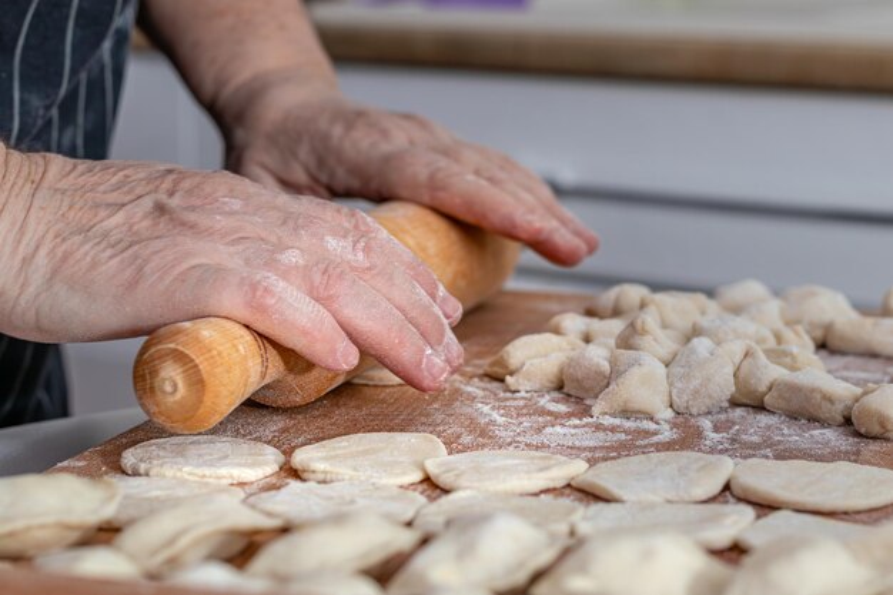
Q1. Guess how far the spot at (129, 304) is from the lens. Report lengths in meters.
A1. about 0.940m

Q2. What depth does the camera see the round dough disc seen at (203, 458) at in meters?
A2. about 0.938m

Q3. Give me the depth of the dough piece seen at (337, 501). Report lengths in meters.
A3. about 0.890m

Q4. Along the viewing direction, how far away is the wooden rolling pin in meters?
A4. about 0.987m

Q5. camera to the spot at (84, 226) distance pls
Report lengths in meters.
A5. about 0.978m

